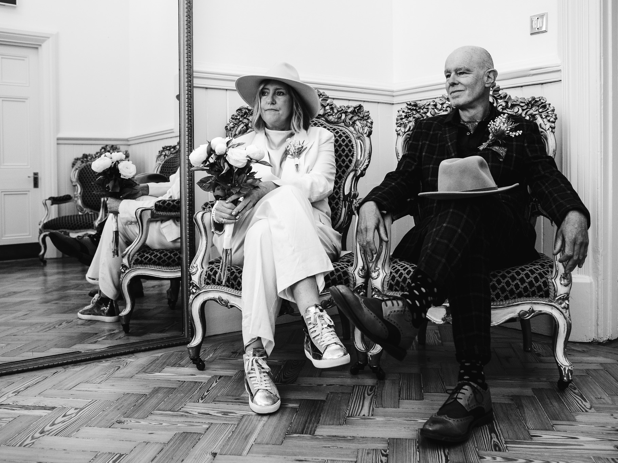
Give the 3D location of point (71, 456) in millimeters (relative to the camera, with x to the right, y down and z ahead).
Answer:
(-685, 648, 1642)

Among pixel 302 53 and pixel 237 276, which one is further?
pixel 302 53

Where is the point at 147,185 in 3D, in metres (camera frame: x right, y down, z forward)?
(-0.81, -0.23, 2.86)

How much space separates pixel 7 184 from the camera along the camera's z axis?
8.24ft

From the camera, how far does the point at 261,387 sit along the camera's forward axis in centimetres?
202

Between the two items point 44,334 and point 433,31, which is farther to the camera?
point 433,31

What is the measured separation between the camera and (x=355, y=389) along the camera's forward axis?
2.21 meters

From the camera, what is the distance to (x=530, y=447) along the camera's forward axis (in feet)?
5.52

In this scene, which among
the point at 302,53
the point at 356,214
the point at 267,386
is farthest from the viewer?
the point at 302,53

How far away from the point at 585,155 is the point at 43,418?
256 cm

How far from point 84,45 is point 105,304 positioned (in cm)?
125

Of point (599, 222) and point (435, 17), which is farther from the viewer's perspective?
point (435, 17)

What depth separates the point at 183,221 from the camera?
2.89m

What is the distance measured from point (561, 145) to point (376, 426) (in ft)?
5.84

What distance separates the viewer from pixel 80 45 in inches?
104

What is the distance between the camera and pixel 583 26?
272 cm

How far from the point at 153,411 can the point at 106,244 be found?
1124 mm

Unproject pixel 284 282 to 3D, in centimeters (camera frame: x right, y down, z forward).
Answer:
(-9, 19, 211)

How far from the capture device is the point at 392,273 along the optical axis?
2220 millimetres

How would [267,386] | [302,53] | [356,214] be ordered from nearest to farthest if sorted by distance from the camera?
[267,386] < [356,214] < [302,53]

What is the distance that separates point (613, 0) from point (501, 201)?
1411 millimetres

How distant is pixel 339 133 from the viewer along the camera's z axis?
288cm

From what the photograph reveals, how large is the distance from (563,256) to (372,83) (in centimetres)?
194
